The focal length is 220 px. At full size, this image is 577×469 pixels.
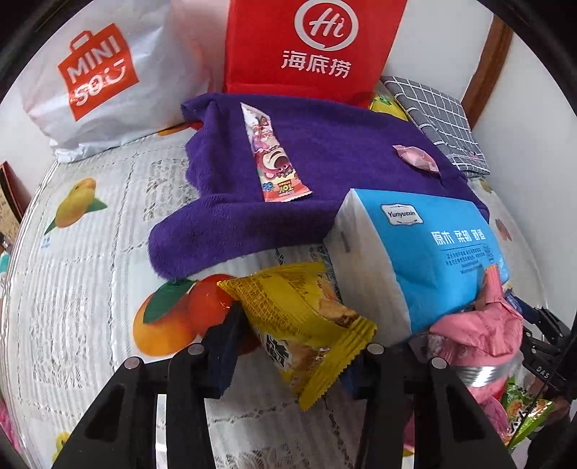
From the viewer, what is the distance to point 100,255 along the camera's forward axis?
125 millimetres

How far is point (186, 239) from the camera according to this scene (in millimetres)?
117

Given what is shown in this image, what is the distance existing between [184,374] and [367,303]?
0.097 metres

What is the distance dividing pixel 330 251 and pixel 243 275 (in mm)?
62

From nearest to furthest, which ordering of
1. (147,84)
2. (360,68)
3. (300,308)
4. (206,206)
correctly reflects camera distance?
(300,308) → (206,206) → (147,84) → (360,68)

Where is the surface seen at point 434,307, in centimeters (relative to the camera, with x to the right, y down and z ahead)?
(7.1, 2.7, 8.6)

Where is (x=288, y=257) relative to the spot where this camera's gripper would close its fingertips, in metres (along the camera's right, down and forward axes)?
(0.003, -0.030, 0.024)

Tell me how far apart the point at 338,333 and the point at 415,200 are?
0.325 feet

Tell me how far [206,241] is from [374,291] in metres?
0.097

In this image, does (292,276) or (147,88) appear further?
(147,88)

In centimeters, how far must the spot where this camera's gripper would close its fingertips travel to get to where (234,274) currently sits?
3.8

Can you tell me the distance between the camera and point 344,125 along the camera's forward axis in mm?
277

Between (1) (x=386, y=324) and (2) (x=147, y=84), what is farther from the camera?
(2) (x=147, y=84)

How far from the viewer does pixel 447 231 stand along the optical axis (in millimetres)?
112

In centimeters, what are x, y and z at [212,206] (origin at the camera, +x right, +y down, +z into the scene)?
(-4.0, -2.4, 11.5)

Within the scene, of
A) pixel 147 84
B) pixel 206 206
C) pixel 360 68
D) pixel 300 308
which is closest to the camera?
pixel 300 308

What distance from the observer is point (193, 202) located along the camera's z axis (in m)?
0.115

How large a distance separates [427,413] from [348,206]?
111mm

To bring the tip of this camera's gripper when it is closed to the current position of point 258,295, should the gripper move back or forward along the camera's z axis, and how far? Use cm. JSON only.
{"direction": "back", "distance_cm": 2.5}

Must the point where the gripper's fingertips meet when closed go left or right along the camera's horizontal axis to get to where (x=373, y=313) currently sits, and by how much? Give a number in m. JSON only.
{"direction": "right", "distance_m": 0.048}

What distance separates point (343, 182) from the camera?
0.673 ft

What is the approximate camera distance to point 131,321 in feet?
0.355

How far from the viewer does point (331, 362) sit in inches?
3.07

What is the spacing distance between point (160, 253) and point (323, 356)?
0.339 ft

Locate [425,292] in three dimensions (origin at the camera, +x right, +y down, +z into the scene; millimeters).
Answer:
(67, 20, 89)

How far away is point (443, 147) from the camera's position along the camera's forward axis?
0.887 ft
